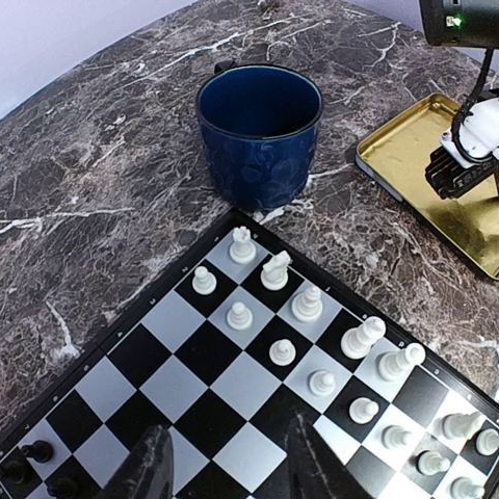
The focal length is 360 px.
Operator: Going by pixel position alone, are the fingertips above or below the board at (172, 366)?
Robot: In the picture, the fingertips are below the board at (172, 366).
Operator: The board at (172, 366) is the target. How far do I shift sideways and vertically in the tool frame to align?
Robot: The in-plane displacement from the gripper axis to the board at (172, 366) amounts to 3.4 centimetres left and 6.7 centimetres down.
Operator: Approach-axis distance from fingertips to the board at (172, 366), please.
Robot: In the gripper's forward direction, the gap from the tips to the board measures 10.4 centimetres.
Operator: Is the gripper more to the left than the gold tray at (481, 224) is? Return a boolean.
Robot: true
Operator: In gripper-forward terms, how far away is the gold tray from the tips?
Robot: To be level with the gold tray, the gripper must still advance 18.5 centimetres.
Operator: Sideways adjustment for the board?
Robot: The side offset from the fingertips to the board works out to 3.4 centimetres left.
